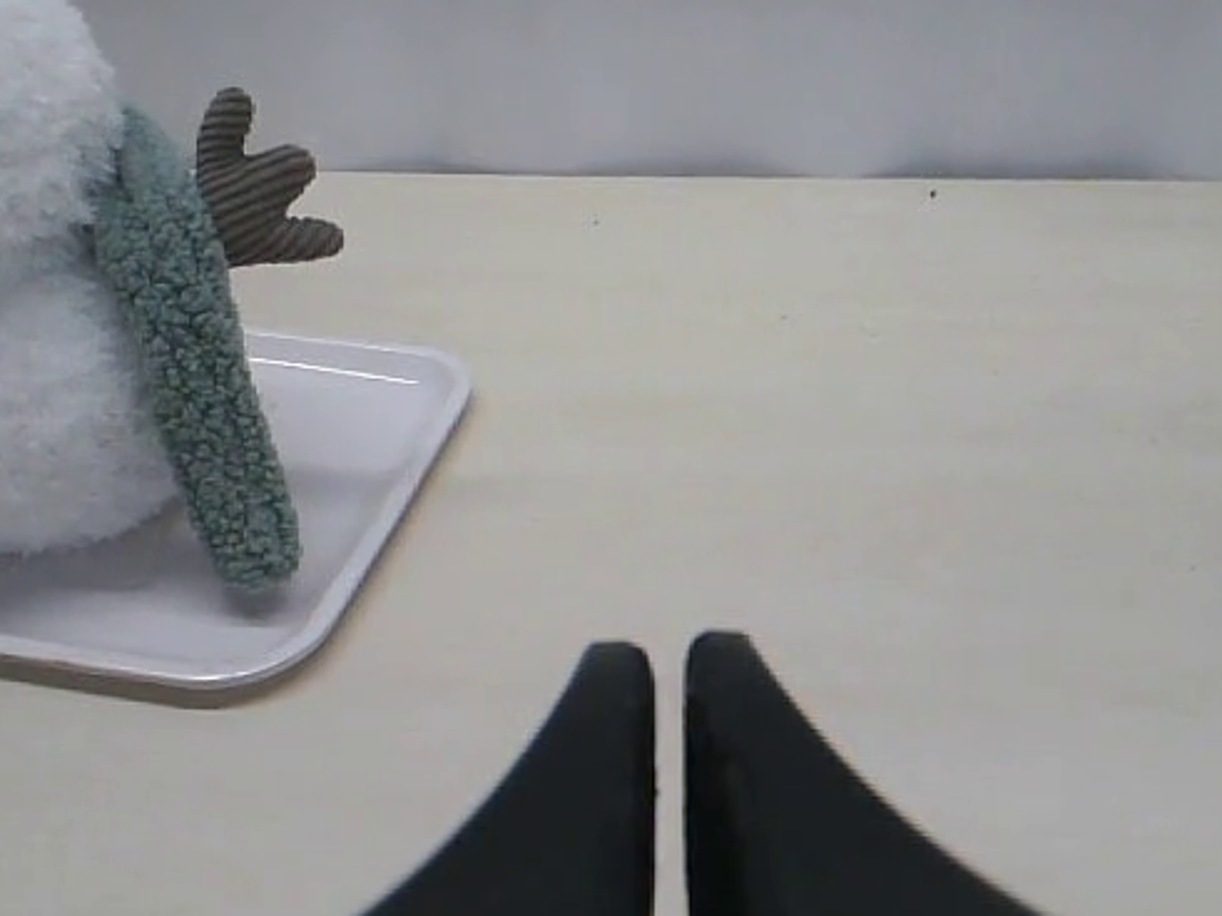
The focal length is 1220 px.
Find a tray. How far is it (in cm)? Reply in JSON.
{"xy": [120, 616], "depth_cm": 39.1}
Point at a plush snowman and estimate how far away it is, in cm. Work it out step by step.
Pixel: (38, 372)
Edges: (34, 552), (89, 34)
Apparent span = sqrt((89 - 34)**2 + (552 - 34)**2) = 521 px
True span ~ 15.9 cm
Distance = focal length * true span / apparent span = 1220 * 15.9 / 521 = 37.2 cm
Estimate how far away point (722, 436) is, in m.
0.48
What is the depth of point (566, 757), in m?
0.09
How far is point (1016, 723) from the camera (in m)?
0.36
